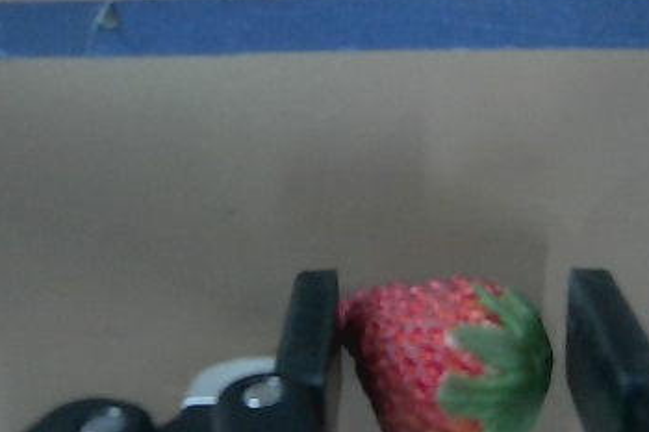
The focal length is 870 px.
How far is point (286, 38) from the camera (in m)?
0.15
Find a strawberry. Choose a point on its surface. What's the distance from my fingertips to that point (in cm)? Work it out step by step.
Where the fingertips would meet: pixel (457, 329), depth ≈ 15.9 cm
Strawberry: pixel (451, 355), depth ≈ 13.3 cm
Forward = object depth - fingertip depth = 13.3 - 15.9 = -2.6 cm
Right of the fingertips ≈ -0.3 cm
Down from the fingertips ≈ -0.2 cm
Distance = sqrt(forward^2 + right^2 + down^2) = sqrt((-2.6)^2 + (-0.3)^2 + (-0.2)^2) = 2.6 cm
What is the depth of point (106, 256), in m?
0.16
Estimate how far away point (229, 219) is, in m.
0.16
